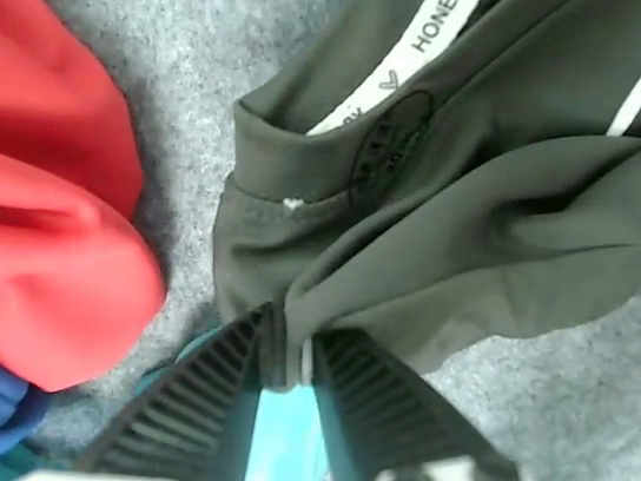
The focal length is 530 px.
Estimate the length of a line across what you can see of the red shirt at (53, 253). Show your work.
True size ~ 10.3 cm
Edges: (53, 15), (53, 390)
Size in pixels = 390 - 15 = 375 px
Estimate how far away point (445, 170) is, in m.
0.150
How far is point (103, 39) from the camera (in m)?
0.152
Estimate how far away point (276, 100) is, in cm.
13.8
